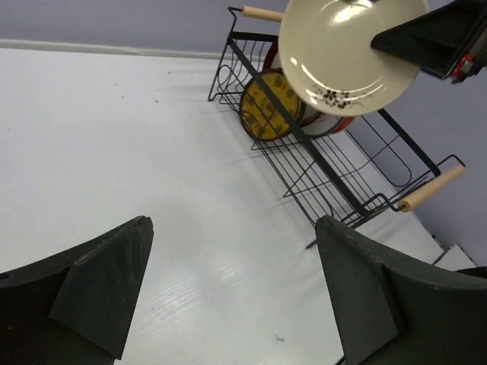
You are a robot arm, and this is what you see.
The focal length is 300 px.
The distance separating the large red-rimmed cream plate located at (344, 77) from the fingertips is 24.0 centimetres.
Distance from the fingertips to the rack located at (330, 172): 32.9 centimetres.
